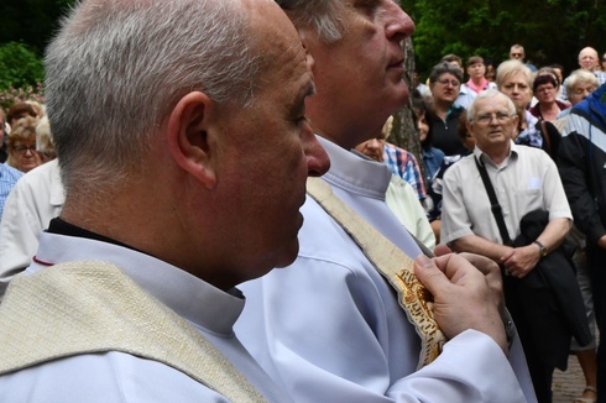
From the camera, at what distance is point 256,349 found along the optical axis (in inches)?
76.8

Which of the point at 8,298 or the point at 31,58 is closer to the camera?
the point at 8,298

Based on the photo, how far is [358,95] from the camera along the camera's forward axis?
2318mm

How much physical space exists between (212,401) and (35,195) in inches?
194

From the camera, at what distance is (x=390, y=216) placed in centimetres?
243

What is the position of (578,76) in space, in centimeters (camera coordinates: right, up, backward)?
(249, 113, -1136)

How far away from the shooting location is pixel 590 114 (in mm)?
7327

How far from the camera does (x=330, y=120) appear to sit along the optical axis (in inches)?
91.9

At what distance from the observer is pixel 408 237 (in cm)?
246

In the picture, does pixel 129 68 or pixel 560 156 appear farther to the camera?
pixel 560 156

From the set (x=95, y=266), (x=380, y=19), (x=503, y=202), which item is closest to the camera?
(x=95, y=266)

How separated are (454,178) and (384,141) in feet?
1.54

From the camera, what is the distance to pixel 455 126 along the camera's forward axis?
10753 mm

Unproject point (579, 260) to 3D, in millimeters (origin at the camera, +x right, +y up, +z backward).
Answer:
(1878, -400, -8572)

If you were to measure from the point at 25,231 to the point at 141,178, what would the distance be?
4.71m

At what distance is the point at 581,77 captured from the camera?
11356mm

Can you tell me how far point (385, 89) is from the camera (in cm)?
233

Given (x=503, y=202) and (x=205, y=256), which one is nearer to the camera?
(x=205, y=256)

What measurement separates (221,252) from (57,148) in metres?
0.24

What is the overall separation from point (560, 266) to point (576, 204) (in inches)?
18.9

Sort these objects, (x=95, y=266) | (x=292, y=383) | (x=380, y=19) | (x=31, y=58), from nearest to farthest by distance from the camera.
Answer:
(x=95, y=266), (x=292, y=383), (x=380, y=19), (x=31, y=58)

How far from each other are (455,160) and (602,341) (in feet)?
6.07

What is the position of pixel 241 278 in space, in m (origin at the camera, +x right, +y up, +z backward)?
(-0.08, -0.10, -1.57)
